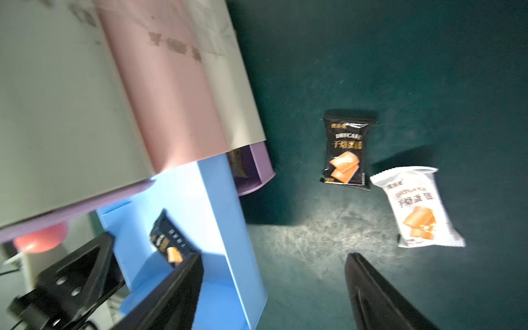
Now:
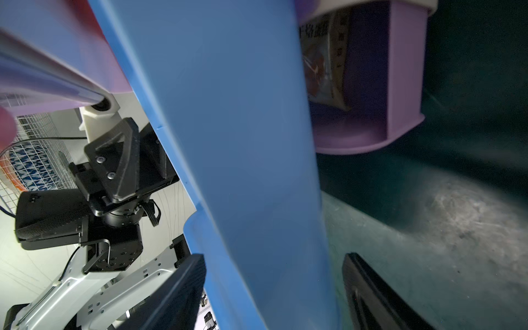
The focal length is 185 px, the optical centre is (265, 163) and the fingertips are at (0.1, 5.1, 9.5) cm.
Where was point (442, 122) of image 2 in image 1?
[283, 173]
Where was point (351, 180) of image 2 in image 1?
[256, 210]
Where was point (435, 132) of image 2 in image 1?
[282, 178]
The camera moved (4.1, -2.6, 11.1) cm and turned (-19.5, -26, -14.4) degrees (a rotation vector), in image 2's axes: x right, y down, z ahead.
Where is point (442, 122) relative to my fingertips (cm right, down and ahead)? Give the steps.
Match in image 1: (283, 173)
Lens distortion: small
With the camera's turn undone = (283, 173) rotated by (19.5, 26, 14.4) degrees = (386, 122)
Parallax in x = 386 - 442 = -56 px
Pixels from centre = 386 - 265 = 121 px
Depth = (focal length * move right - pixels from centre * move ahead) / parallax = (185 * 4.1 - 121 * 11.1) / (-56) = (758.5 - 1343.1) / (-56) = -584.6 / (-56) = 10.4 cm
Right of the camera ≈ 10.0 cm
Down from the camera ≈ -2.1 cm
Offset = (right, down, depth) - fingertips = (10.0, -2.1, 10.4) - (0.1, 5.1, 9.5) = (9.9, -7.2, 0.9) cm
Would the fingertips close on that exact spot? no
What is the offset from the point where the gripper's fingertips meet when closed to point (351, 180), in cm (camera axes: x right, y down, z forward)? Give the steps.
Match in image 1: (256, 210)
Lens distortion: small, but non-square pixels can throw off triangulation
Estimated depth ≈ 16.0 cm
Right of the camera = (x - centre x) * depth / focal length = (351 - 265) * 16.0 / 185 = 7.4 cm
Down from the camera = (y - centre y) * depth / focal length = (180 - 163) * 16.0 / 185 = 1.5 cm
Offset = (right, down, depth) - fingertips = (7.4, 1.5, 16.0) - (0.1, 5.1, 9.5) = (7.3, -3.6, 6.5) cm
Would the fingertips close on that exact spot? no
